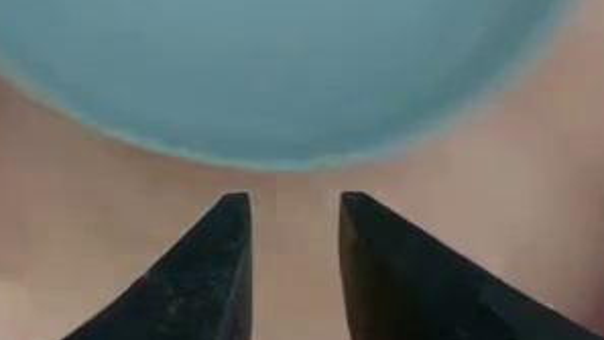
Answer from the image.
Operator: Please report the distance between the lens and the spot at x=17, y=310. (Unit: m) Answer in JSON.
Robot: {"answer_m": 0.199}
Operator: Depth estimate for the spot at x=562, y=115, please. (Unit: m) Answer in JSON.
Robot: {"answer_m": 0.199}
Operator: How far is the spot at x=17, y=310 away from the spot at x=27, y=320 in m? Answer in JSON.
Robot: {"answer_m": 0.004}
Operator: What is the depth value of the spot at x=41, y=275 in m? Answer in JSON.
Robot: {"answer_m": 0.200}
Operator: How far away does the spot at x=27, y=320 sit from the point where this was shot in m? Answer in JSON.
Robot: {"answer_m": 0.200}
